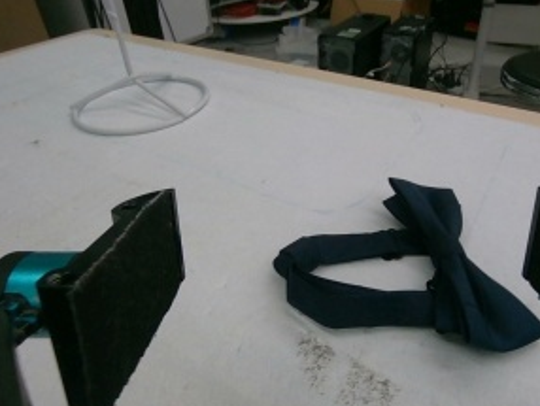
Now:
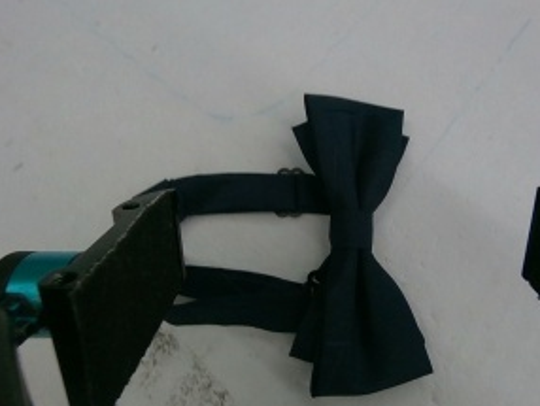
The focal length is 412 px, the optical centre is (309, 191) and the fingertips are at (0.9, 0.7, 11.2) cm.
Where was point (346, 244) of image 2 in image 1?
[450, 250]
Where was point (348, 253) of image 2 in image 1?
[453, 256]
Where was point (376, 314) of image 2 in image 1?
[489, 295]
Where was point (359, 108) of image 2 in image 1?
[425, 188]
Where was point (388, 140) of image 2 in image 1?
[450, 201]
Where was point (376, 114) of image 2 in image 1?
[436, 191]
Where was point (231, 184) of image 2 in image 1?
[342, 241]
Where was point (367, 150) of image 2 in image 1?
[440, 205]
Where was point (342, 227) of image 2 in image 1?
[442, 243]
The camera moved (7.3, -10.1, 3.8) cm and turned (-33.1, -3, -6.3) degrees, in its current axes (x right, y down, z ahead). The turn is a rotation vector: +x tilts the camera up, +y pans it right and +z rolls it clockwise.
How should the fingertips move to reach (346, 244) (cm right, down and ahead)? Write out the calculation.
Match in image 1: (450, 250)
Lens distortion: small
Corrected for the turn = (450, 250) rotated by (33.1, 3, 6.3) degrees = (494, 18)
Shift in y = 18 - 244 = -226 px
Pixels from centre = 18 - 191 = -173 px
Depth = (focal length · move down - pixels from centre · move ahead) / shift = (412 · (-10.1) - (-173) · 3.8) / (-226) = (-4161.2 - (-657.4)) / (-226) = -3503.8 / (-226) = 15.5 cm
Right of the camera = (x - centre x) · depth / focal length = (346 - 309) · 15.5 / 412 = 1.4 cm
Down from the camera = (y - centre y) · depth / focal length = (244 - 191) · 15.5 / 412 = 2.0 cm
From the fingertips = (right, down, depth) - fingertips = (1.4, 2.0, 15.5) - (0.9, 0.7, 11.2) = (0.5, 1.3, 4.3) cm
If I closed now, would that point be between the fingertips? no
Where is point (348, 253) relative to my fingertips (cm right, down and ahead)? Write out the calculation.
Match in image 1: (453, 256)
Lens distortion: small
Corrected for the turn = (453, 256) rotated by (33.1, 3, 6.3) degrees = (495, 25)
Shift in y = 25 - 253 = -228 px
Pixels from centre = 25 - 191 = -166 px
Depth = (focal length · move down - pixels from centre · move ahead) / shift = (412 · (-10.1) - (-166) · 3.8) / (-228) = (-4161.2 - (-630.8)) / (-228) = -3530.4 / (-228) = 15.5 cm
Right of the camera = (x - centre x) · depth / focal length = (348 - 309) · 15.5 / 412 = 1.5 cm
Down from the camera = (y - centre y) · depth / focal length = (253 - 191) · 15.5 / 412 = 2.3 cm
From the fingertips = (right, down, depth) - fingertips = (1.5, 2.3, 15.5) - (0.9, 0.7, 11.2) = (0.6, 1.6, 4.3) cm
If I closed now, would that point be between the fingertips? no
